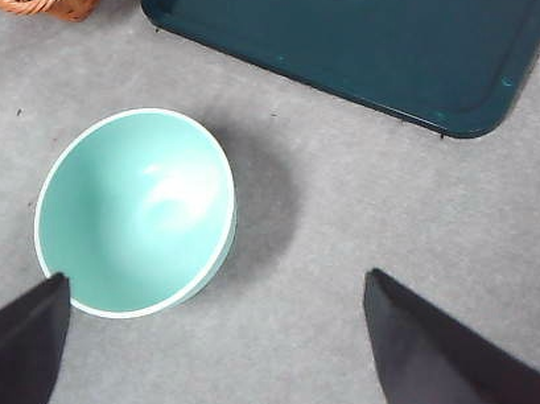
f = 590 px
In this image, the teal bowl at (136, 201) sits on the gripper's left.
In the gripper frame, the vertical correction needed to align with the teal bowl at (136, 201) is 0.104 metres down.
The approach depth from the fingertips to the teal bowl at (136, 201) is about 0.250 metres.
